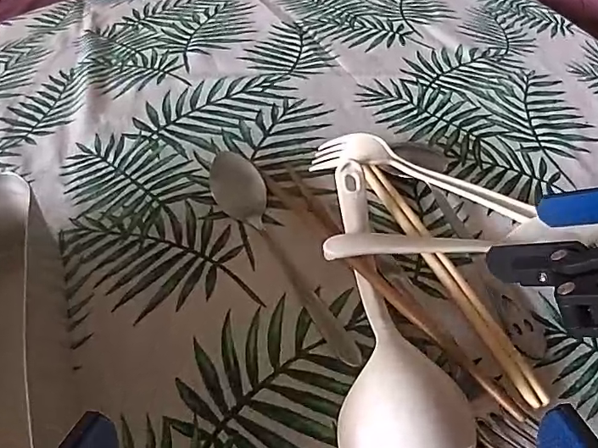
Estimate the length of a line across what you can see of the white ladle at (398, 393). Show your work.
Actual size: about 4.5 cm
Edges: (350, 388), (466, 402)
Size in pixels = sqrt((466 - 350)^2 + (402 - 388)^2) = 117 px
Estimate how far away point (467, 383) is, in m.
0.217
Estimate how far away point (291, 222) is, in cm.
27.7
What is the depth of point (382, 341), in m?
0.207
